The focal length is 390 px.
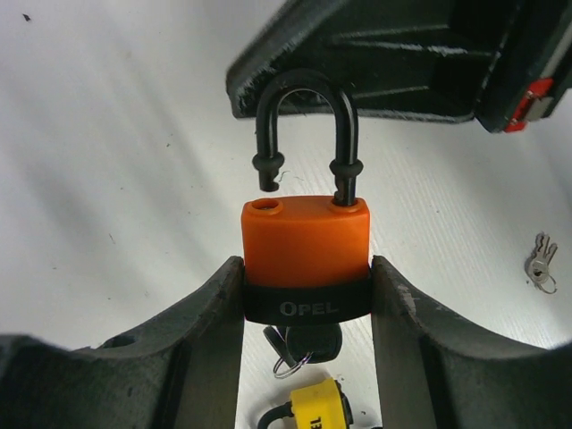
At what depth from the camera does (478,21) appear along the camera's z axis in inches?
4.20

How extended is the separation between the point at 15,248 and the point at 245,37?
20.4 centimetres

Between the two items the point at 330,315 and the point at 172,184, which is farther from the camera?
the point at 172,184

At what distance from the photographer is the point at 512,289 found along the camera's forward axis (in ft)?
1.054

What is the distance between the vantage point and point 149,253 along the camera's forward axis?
0.269 m

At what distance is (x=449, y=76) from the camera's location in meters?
0.121

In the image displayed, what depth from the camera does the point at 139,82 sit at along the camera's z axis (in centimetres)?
26.4

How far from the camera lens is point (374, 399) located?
0.985 feet

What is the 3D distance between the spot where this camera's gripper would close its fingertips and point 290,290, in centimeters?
2.5

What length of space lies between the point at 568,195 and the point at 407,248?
16.9 centimetres

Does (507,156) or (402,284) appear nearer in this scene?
(402,284)

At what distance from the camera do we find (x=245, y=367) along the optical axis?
0.282 m

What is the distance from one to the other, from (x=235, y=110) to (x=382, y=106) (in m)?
0.048

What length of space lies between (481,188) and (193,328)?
29.7 centimetres

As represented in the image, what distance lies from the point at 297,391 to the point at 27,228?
8.28 inches

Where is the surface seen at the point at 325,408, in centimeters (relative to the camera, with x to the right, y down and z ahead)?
(2.8, 13.5, 26.5)

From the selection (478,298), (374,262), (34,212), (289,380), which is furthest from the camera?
(478,298)

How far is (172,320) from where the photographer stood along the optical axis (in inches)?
3.53

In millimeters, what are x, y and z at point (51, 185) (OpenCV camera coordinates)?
(-149, -19, 257)

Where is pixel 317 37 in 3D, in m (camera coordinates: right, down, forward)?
(0.009, -0.049, 0.107)

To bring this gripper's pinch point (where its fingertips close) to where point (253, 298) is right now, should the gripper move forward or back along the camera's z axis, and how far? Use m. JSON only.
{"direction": "back", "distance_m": 0.019}

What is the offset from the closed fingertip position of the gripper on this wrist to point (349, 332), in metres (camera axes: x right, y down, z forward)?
(0.039, 0.073, 0.147)

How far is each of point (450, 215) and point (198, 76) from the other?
0.221m

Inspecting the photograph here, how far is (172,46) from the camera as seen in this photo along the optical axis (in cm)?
26.7

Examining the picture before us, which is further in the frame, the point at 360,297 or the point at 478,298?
the point at 478,298

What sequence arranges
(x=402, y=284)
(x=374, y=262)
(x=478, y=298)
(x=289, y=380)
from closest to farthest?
(x=402, y=284), (x=374, y=262), (x=289, y=380), (x=478, y=298)

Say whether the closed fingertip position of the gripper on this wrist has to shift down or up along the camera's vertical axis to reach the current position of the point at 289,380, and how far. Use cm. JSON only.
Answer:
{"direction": "down", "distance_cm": 10.5}
